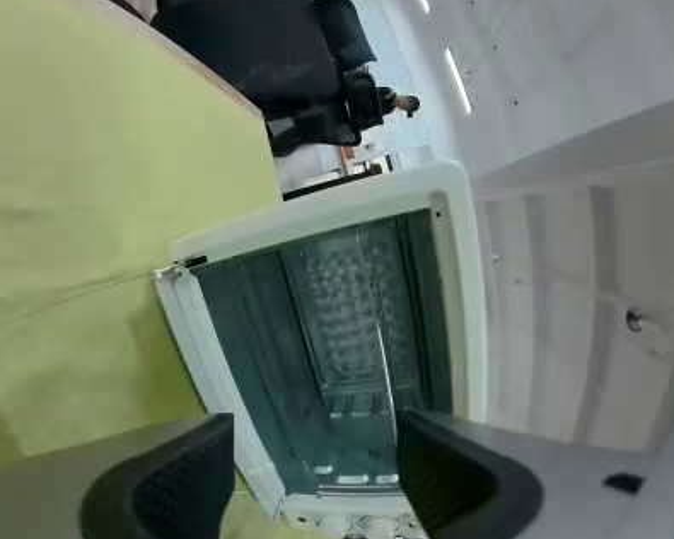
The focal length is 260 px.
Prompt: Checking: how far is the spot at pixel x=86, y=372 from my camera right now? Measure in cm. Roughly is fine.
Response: 13 centimeters

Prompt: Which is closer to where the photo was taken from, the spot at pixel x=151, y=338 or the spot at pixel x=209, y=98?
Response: the spot at pixel x=151, y=338

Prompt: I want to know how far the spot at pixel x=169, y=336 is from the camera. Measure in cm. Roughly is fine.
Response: 21 centimeters

